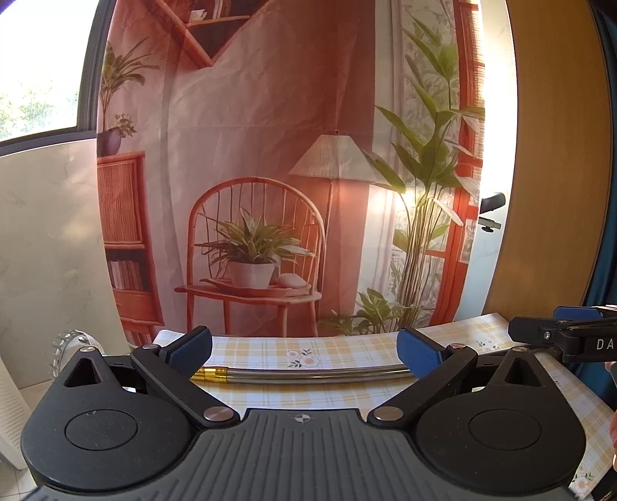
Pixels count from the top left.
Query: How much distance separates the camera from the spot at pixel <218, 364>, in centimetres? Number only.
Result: 51.4
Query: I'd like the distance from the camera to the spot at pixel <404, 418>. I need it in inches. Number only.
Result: 2.3
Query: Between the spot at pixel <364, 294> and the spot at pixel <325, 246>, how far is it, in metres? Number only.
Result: 0.209
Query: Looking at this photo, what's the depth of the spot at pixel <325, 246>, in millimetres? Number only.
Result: 842
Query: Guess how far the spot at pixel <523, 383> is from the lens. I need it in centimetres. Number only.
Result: 6.7
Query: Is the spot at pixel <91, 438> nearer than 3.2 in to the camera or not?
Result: yes
